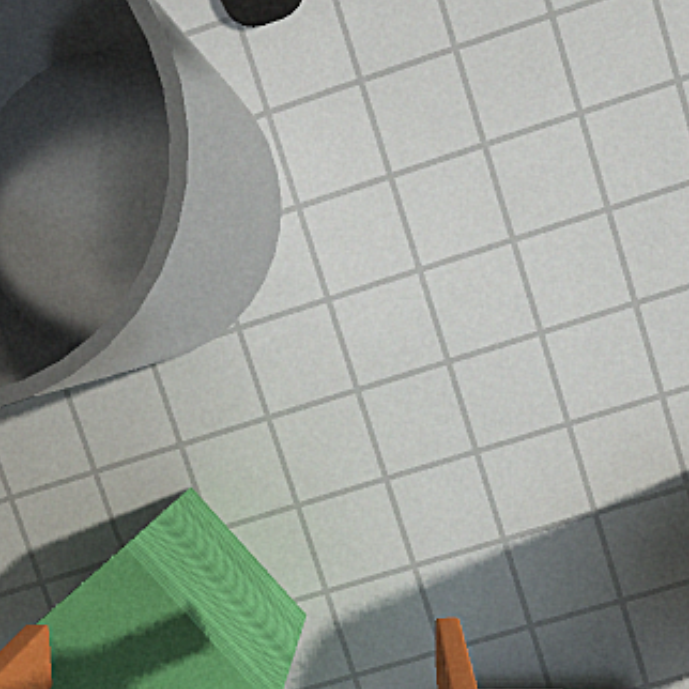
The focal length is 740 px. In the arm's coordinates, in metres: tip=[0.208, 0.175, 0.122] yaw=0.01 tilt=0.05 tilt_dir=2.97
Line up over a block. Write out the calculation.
Block: at (161, 666)
Where the gripper would land: (323, 476)
Error right in the picture ≈ -0.031 m
Error up in the picture ≈ -0.031 m
Picture right, in the arm's axes = (cos(yaw), sin(yaw)) = (cos(0.01), sin(0.01)) = (1.000, 0.010)
Picture up, in the arm's axes = (-sin(yaw), cos(yaw)) = (-0.010, 1.000)
Move = error right × picture right + error up × picture up = -0.031 × (1.000, 0.010) + (-0.031) × (-0.010, 1.000) = (-0.031, -0.031) m
Target = tip + move = (0.208, 0.175) + (-0.031, -0.031) = (0.177, 0.144) m
Length of the move = √((-0.031)² + (-0.031)²) = 0.044 m
Lined up before the move (within 0.02 m)? 0.044 ≥ 0.02, so no
